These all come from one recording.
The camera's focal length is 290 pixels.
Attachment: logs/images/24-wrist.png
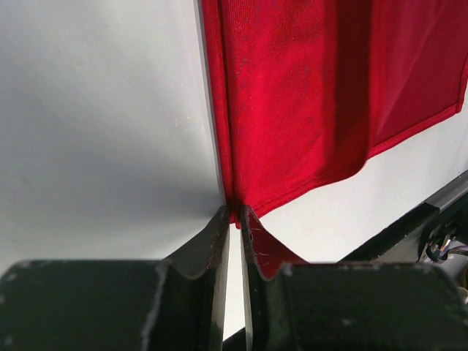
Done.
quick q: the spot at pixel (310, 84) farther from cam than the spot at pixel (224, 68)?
yes
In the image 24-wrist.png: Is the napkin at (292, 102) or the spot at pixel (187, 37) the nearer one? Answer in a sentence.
Between the spot at pixel (187, 37) and the napkin at (292, 102), the nearer to the camera turns out to be the spot at pixel (187, 37).
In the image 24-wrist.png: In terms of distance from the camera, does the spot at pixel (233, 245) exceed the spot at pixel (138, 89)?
yes
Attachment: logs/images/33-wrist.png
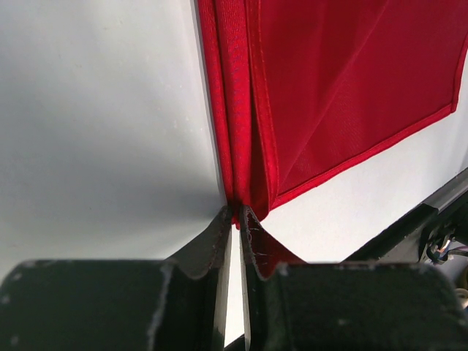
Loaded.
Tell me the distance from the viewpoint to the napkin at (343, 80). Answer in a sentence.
By my estimate, the napkin at (343, 80) is 161 millimetres from the camera.
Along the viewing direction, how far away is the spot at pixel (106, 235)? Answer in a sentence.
The camera sees the spot at pixel (106, 235) at a depth of 119 millimetres.
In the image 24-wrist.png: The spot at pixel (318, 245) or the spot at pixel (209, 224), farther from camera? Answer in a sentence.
Between the spot at pixel (209, 224) and the spot at pixel (318, 245), the one that lies farther from the camera is the spot at pixel (318, 245).
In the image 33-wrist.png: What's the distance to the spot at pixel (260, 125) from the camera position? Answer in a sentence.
The camera's distance to the spot at pixel (260, 125) comes out to 135 millimetres.
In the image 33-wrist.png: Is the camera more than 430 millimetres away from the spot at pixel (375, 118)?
no
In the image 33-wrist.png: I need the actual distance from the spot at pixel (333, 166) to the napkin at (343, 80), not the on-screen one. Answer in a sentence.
The distance from the spot at pixel (333, 166) to the napkin at (343, 80) is 55 millimetres.
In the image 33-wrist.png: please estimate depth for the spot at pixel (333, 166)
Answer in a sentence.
The range from the camera to the spot at pixel (333, 166) is 188 millimetres.
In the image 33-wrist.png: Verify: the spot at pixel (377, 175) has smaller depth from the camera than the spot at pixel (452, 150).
yes
